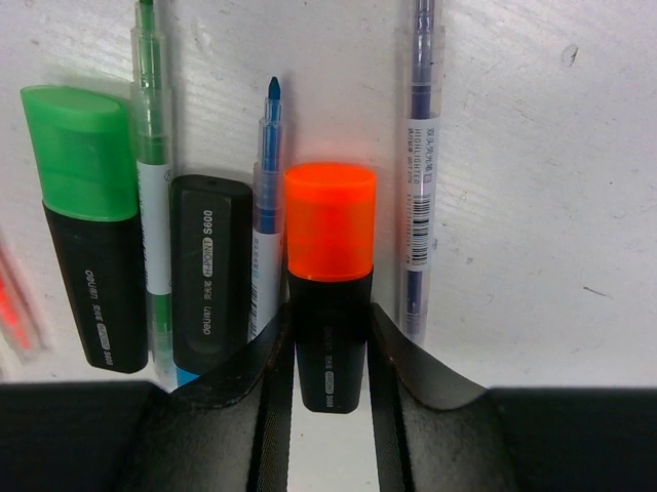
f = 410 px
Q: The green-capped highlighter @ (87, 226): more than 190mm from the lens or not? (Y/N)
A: N.
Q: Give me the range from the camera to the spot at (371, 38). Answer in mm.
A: 101
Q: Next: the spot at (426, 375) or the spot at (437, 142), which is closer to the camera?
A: spot at (426, 375)
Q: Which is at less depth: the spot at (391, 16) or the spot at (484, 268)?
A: spot at (391, 16)
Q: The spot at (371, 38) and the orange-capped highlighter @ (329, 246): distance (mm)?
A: 55
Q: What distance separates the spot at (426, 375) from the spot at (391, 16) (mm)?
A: 85
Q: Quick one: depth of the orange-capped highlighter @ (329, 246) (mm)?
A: 115
